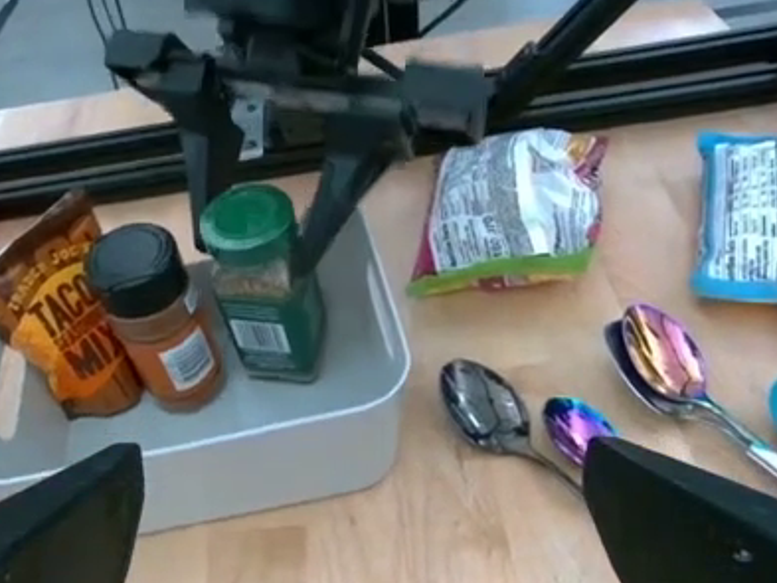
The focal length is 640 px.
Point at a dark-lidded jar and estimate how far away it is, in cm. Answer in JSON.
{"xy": [159, 313], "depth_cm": 29.6}
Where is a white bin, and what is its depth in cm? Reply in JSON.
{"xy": [258, 471], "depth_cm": 28.4}
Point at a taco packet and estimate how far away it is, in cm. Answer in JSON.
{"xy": [60, 305], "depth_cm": 30.7}
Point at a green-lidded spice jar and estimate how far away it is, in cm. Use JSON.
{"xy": [258, 283], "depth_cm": 29.8}
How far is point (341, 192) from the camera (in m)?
0.285
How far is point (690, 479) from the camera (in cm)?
8.6
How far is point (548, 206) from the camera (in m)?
0.357
